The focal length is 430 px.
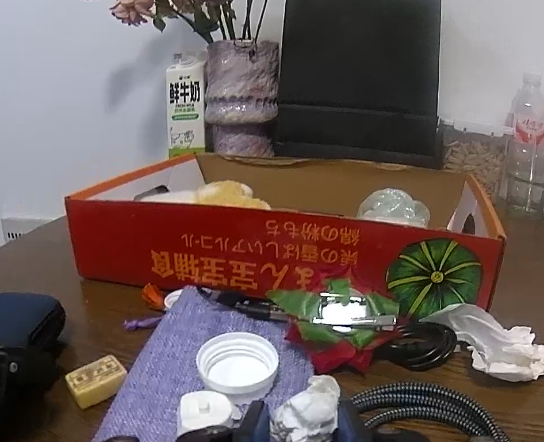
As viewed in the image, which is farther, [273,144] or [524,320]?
[273,144]

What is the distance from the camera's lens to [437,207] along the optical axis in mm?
444

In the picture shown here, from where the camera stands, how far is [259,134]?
0.730 m

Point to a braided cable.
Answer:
(433, 403)

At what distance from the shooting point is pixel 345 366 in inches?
8.77

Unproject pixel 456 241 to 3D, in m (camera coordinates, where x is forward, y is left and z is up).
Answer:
(0.232, -0.106, -0.009)

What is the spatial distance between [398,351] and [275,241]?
0.102 meters

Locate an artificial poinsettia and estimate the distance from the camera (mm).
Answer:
[335,323], 214 mm

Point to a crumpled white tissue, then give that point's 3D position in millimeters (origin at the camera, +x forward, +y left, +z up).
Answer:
[306, 415], at (120, -10, -58)

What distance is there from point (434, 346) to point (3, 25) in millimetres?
1373

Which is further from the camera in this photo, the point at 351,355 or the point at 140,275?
the point at 140,275

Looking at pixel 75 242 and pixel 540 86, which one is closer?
pixel 75 242

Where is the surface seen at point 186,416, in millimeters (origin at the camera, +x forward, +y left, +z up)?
(173, 39, -85)

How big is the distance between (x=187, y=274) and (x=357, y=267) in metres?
0.123

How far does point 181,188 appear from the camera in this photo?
485 millimetres

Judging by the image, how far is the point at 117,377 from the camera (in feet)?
0.660

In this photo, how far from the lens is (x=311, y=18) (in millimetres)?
635

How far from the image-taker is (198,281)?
0.987ft

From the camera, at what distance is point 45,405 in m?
0.193

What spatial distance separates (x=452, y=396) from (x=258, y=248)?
0.150m
